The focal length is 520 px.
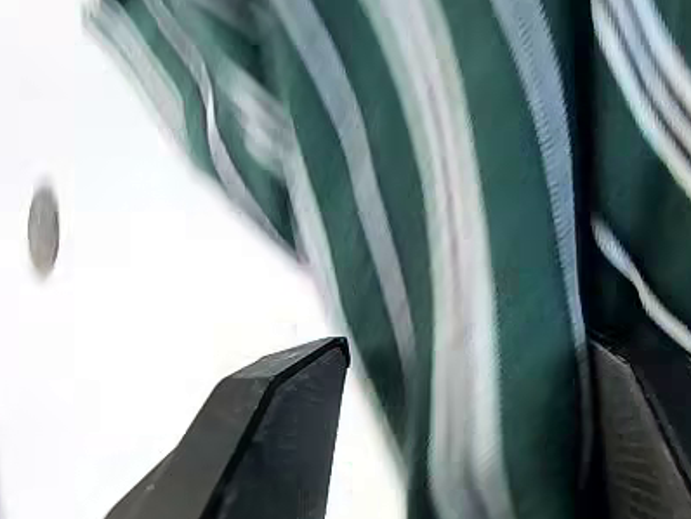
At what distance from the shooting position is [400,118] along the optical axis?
0.105m

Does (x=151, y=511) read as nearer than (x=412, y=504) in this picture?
Yes

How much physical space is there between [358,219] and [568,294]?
0.161ft

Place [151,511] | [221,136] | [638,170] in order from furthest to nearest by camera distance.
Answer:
[221,136] > [638,170] > [151,511]

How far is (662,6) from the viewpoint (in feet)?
0.266

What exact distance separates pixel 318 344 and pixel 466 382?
1.00 inches

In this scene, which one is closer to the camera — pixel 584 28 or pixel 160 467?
pixel 160 467

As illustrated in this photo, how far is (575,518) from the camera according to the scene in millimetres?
75

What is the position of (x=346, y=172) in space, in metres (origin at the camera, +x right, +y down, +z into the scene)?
(0.001, -0.019, 0.119)

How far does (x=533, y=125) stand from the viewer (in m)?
0.088

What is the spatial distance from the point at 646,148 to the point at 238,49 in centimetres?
12.3

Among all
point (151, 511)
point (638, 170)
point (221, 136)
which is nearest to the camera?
point (151, 511)

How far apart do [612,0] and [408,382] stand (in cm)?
7.4

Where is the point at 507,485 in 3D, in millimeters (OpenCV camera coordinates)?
(25, 35, 76)

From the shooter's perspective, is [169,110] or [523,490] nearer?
[523,490]

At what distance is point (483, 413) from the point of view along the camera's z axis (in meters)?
0.081

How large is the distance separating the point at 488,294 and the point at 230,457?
47 millimetres

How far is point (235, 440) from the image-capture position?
64 millimetres

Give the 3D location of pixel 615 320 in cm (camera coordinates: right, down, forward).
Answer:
(4.5, 1.0, 8.2)

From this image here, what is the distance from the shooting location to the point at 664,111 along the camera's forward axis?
0.078m

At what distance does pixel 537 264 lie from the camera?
0.275 ft

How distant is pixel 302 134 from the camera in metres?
0.131

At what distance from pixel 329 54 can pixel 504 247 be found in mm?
65
